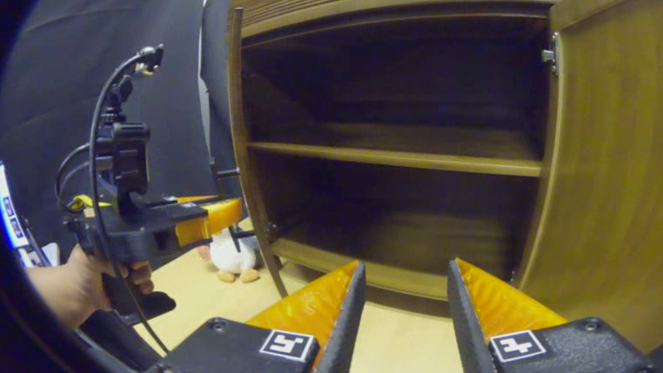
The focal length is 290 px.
Q1. Which is the more faraway one, pixel 625,144 or pixel 385,215?
A1. pixel 385,215

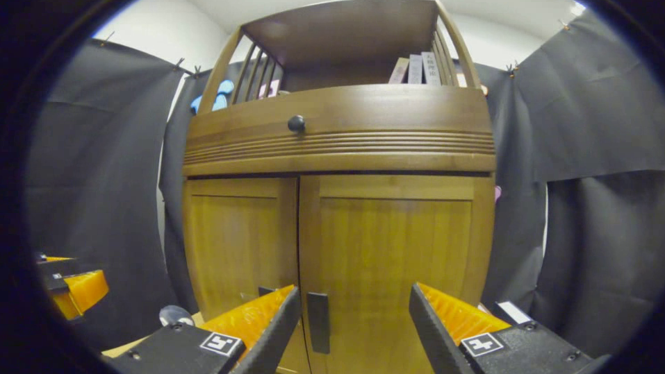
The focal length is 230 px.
Q2. Which is the more faraway one, pixel 461,348 or pixel 465,178?
A2. pixel 465,178

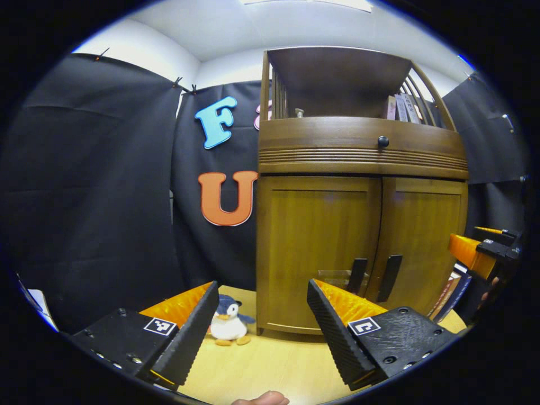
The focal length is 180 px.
Q3. Which is the more faraway one, pixel 390,216 or pixel 199,104?
A3. pixel 199,104

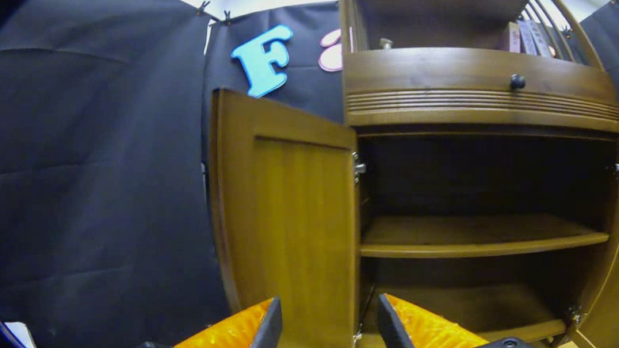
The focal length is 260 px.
Q4. Which is the more faraway one, pixel 162,154 or pixel 242,257?
A4. pixel 162,154

